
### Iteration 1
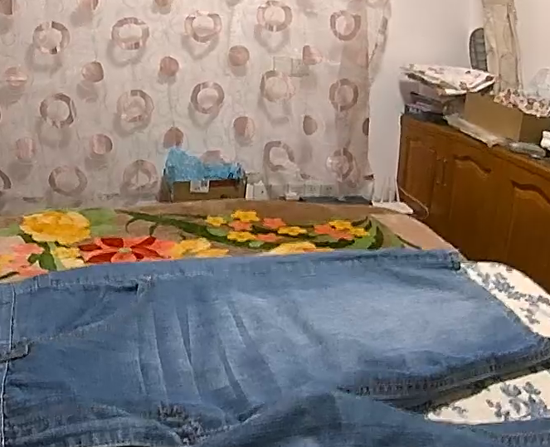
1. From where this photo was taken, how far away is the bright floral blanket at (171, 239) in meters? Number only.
1.28

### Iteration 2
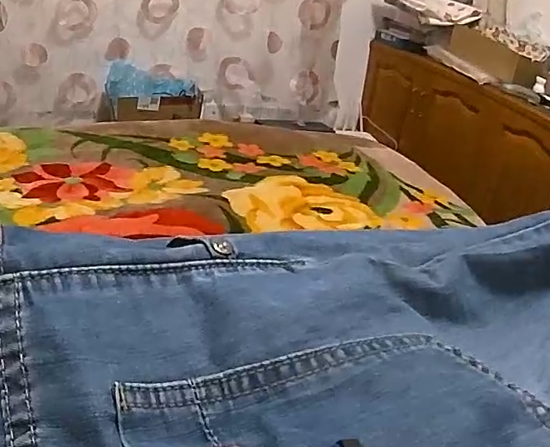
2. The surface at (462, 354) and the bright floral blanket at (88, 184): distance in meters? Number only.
0.84
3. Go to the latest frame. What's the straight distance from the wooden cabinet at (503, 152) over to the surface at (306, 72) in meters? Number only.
0.82

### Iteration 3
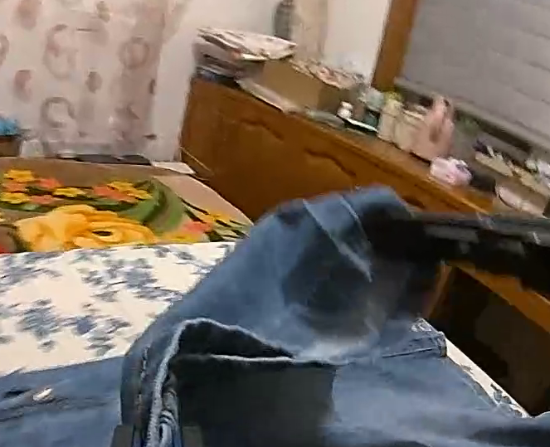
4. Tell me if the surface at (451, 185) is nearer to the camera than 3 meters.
Yes
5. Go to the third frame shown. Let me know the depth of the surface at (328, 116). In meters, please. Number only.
1.87
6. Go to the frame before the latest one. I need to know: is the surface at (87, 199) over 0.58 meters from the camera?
Yes
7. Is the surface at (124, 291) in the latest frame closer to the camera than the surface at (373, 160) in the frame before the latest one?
Yes
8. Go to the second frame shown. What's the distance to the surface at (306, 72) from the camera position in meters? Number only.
2.00
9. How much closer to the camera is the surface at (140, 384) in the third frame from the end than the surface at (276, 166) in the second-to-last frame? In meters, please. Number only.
0.82
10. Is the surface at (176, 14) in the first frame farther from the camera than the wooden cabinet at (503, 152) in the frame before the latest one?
Yes
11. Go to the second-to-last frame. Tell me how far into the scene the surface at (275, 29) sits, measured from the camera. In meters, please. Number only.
1.88
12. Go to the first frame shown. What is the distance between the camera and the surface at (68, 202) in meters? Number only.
2.01
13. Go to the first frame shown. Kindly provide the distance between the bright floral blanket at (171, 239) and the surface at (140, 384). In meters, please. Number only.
0.98
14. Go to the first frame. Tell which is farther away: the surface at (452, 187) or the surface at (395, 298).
surface at (452, 187)
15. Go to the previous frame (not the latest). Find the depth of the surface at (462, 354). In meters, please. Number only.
0.18
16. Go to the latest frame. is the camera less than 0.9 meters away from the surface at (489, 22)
No
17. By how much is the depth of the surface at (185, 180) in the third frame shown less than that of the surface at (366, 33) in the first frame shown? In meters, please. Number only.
0.56
